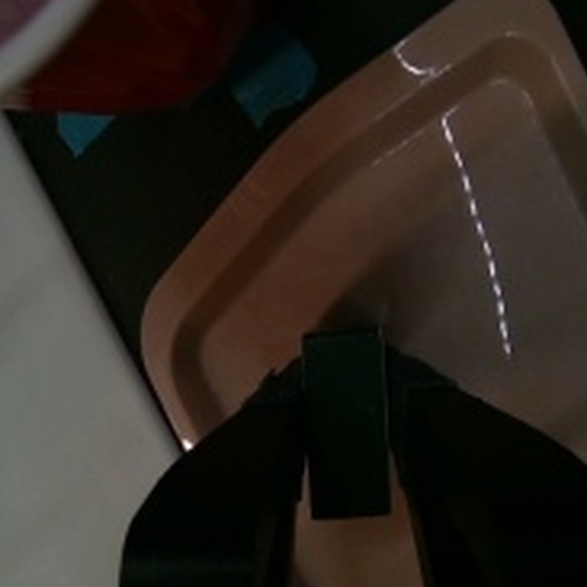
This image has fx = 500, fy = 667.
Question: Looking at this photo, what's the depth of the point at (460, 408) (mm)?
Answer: Roughly 101 mm from the viewpoint.

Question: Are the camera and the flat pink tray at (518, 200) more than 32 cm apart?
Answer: No.

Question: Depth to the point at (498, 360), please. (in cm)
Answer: Approximately 15.9 cm.

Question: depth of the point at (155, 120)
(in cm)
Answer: The camera is 17.3 cm from the point at (155, 120).

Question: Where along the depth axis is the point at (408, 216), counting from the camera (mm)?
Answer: It's roughly 161 mm from the lens.

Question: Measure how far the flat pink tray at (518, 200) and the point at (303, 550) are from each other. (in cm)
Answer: About 11.4 cm.

